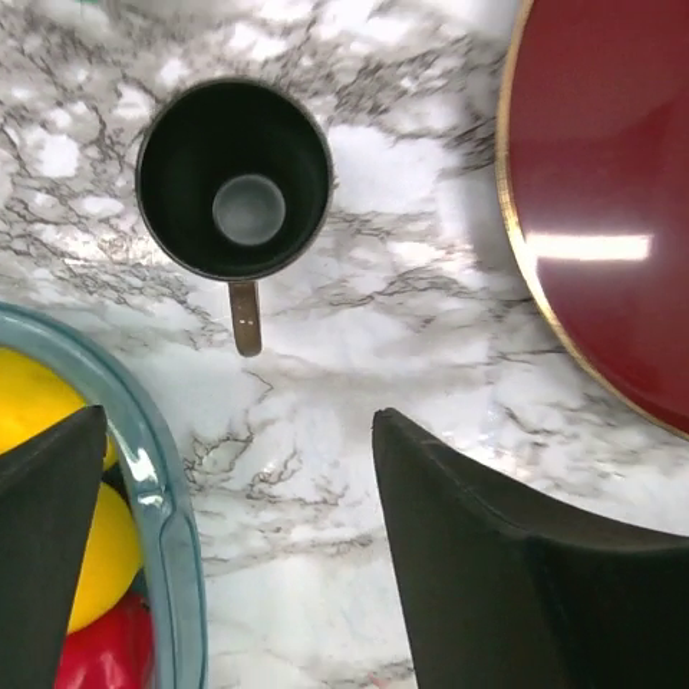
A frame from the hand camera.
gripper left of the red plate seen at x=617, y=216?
yes
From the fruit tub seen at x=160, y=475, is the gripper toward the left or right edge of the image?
right
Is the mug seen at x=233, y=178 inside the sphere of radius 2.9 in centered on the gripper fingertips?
no
